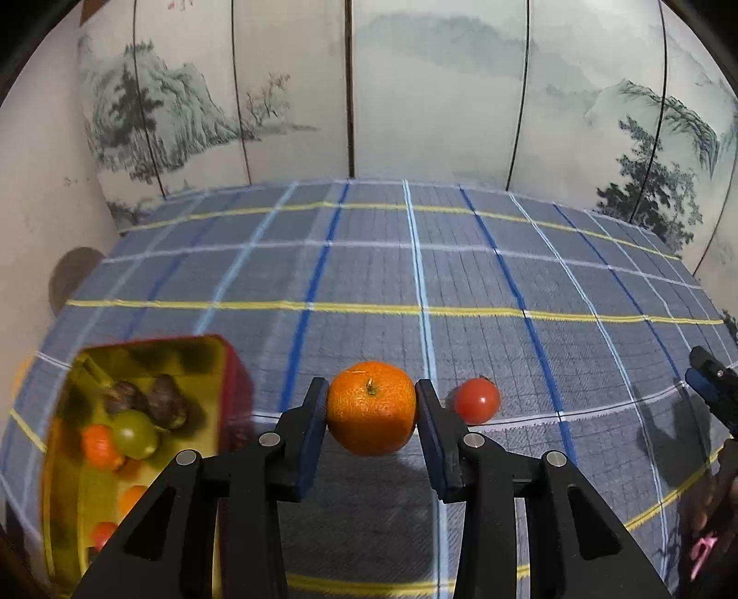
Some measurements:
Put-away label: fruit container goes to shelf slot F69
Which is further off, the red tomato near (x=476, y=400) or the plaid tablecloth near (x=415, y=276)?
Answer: The plaid tablecloth
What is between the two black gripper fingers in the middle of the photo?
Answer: an orange citrus fruit
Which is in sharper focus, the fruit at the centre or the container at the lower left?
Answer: the fruit at the centre
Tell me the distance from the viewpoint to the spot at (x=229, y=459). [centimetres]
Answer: 6.6 centimetres
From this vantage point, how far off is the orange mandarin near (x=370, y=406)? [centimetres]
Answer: 9.7 centimetres
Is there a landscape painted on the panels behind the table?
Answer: Yes, the panels show a landscape with trees and mountains.
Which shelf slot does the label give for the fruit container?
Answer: F69
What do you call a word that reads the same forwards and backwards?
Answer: a palindrome
